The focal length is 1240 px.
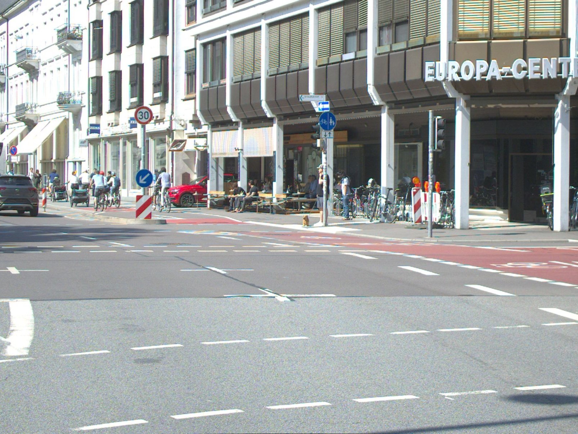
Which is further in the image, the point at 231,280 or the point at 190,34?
the point at 190,34

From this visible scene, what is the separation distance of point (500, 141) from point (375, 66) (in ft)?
21.5

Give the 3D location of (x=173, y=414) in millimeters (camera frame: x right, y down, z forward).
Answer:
(-769, 1302, 8226)

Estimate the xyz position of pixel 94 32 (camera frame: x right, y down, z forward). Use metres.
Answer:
(-12.10, -11.40, 77.01)

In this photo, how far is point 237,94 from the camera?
51.4 meters

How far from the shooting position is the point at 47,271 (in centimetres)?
1845

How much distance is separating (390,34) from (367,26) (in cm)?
151

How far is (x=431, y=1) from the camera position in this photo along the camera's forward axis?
119 ft

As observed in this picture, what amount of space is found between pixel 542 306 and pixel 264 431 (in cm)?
846

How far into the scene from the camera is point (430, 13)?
36364mm

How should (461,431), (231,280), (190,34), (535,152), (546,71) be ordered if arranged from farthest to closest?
(190,34)
(535,152)
(546,71)
(231,280)
(461,431)

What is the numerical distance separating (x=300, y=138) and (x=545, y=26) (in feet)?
68.1

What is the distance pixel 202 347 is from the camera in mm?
11414

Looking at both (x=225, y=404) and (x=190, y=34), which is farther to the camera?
(x=190, y=34)

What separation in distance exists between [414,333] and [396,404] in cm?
394

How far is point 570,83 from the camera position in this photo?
1323 inches

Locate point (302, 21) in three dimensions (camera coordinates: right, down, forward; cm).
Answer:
(48, -714, 4546)

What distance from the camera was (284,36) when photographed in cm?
4723

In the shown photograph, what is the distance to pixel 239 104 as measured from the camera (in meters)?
51.5

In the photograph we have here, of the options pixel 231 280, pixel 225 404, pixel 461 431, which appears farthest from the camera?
pixel 231 280

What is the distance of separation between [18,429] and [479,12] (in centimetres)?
2839

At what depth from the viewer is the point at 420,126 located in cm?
4369

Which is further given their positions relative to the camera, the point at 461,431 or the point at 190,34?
the point at 190,34
